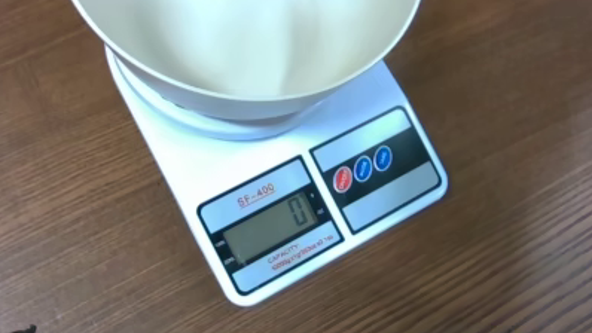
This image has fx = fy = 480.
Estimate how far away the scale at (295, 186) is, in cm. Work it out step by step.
Actual size ≈ 14.9 cm
Opposite edges: (168, 182), (385, 67)
Size in pixels = √((385 − 168)² + (182 − 67)²) = 246 px
Distance from the camera = focal length × actual size ÷ size in pixels = 480 × 14.9 ÷ 246 = 29.1 cm
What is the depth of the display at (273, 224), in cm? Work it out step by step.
Actual size ≈ 5.1 cm
Opposite edges: (230, 249), (309, 205)
Size in pixels = √((309 − 230)² + (249 − 205)²) = 90 px
Distance from the camera = focal length × actual size ÷ size in pixels = 480 × 5.1 ÷ 90 = 27.2 cm
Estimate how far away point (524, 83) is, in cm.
33.9
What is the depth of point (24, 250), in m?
0.266
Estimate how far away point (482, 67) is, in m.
0.337
